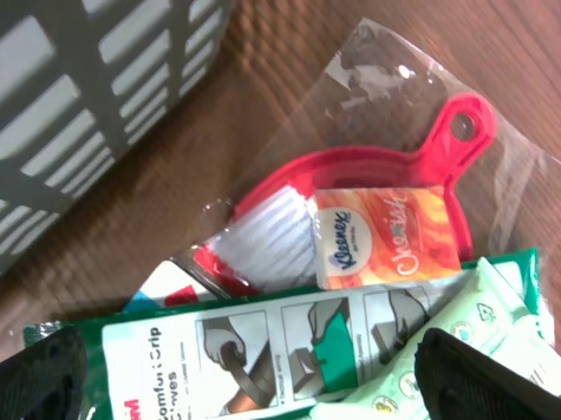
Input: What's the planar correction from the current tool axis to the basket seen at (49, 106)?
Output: left by 5.1 cm, up by 5.4 cm
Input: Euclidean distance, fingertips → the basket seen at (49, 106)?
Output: 7.9 cm
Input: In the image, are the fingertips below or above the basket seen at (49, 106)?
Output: below
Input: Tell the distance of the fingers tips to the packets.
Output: 14.5 cm
